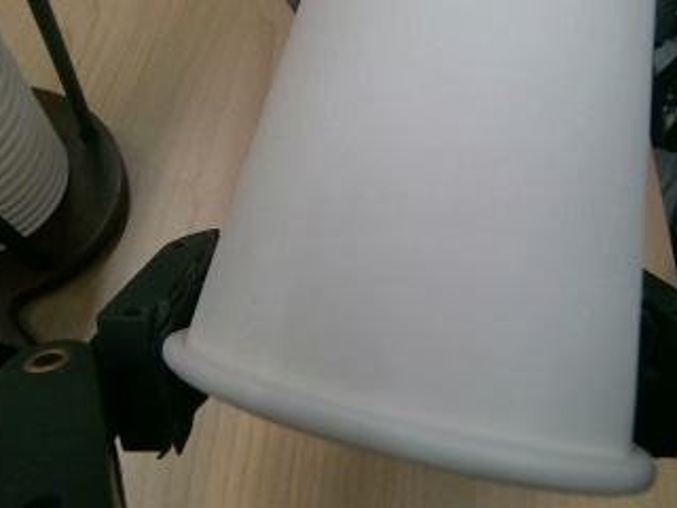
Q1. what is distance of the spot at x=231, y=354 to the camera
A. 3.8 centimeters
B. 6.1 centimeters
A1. B

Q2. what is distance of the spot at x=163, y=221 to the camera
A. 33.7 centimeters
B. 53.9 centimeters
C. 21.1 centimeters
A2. C

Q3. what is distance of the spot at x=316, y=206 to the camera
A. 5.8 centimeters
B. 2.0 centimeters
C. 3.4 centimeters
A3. A

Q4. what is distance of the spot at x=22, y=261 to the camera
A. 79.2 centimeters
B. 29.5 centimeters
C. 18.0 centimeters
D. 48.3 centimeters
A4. C

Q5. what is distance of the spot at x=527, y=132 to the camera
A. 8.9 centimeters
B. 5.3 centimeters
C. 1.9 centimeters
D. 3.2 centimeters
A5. B

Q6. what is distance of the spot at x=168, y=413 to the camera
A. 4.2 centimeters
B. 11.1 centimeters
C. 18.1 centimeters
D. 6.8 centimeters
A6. D

